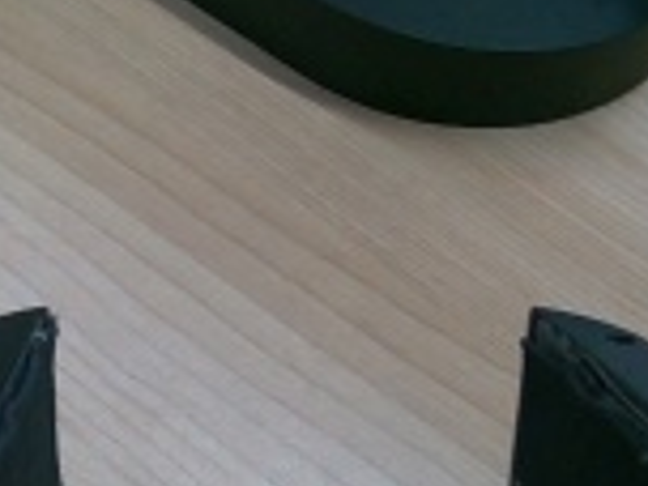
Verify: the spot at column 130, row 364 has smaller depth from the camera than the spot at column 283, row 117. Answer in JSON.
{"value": true}
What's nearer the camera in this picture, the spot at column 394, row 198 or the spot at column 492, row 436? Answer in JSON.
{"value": "spot at column 492, row 436"}
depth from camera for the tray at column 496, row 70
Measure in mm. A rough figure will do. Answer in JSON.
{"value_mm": 249}
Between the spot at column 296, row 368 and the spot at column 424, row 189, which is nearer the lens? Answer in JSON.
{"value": "spot at column 296, row 368"}
